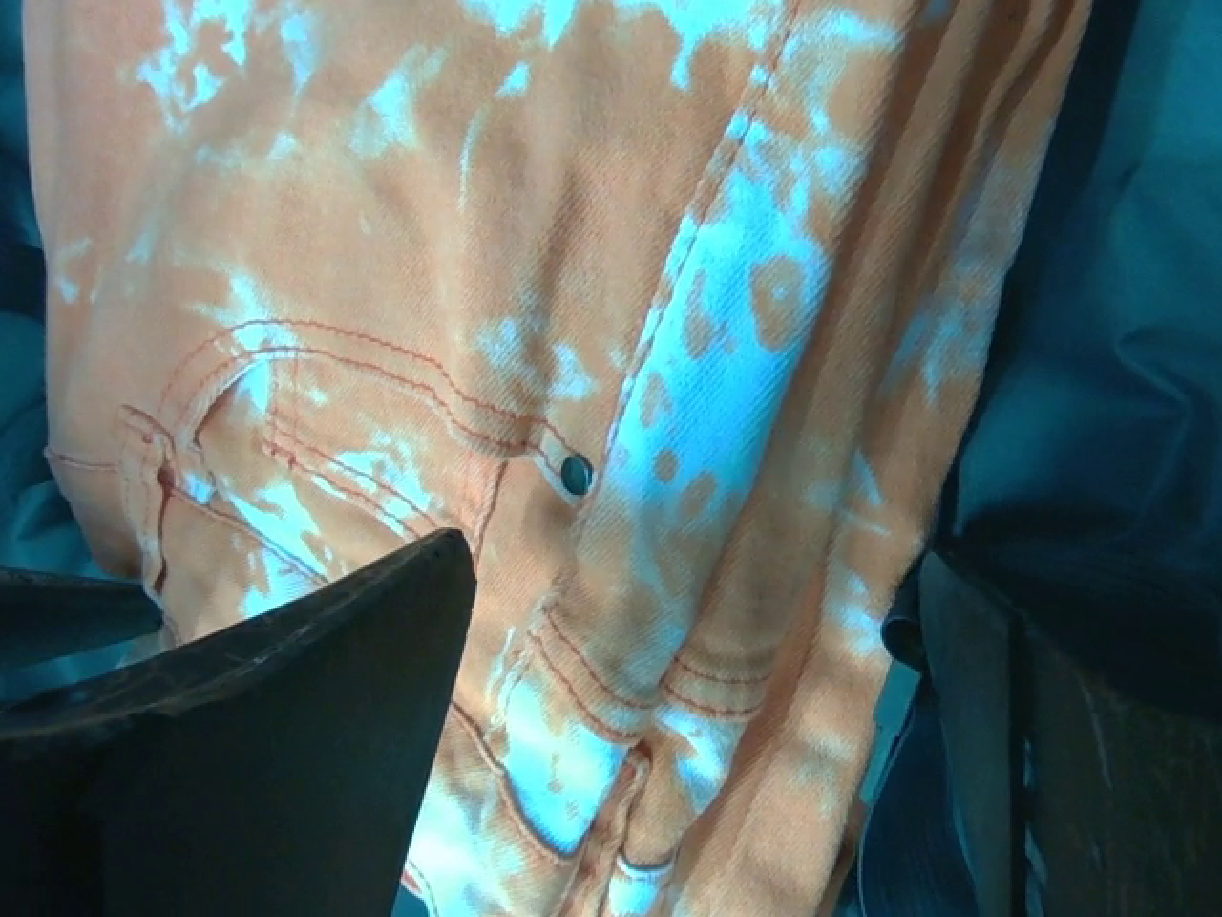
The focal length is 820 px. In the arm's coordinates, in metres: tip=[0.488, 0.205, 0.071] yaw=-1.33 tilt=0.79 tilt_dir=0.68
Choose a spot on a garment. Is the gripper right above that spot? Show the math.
Garment: pixel (403, 230)
Where the gripper would land: (692, 553)
Offset right in the image ~ -0.054 m
Offset up in the image ~ 0.058 m
Image right, in the arm's axes = (cos(yaw), sin(yaw)) = (cos(-1.33), sin(-1.33)) = (0.238, -0.971)
Image up, in the arm's axes = (-sin(yaw), cos(yaw)) = (0.971, 0.238)
Move = offset right * image right + offset up * image up = -0.054 * (0.238, -0.971) + 0.058 * (0.971, 0.238) = (0.043, 0.066) m
New position = tip + move = (0.488, 0.205) + (0.043, 0.066) = (0.531, 0.271) m
Length of the move = sqrt(0.043**2 + 0.066**2) = 0.079 m
Lined up (within 0.02 m)? 0.079 >= 0.02, so no
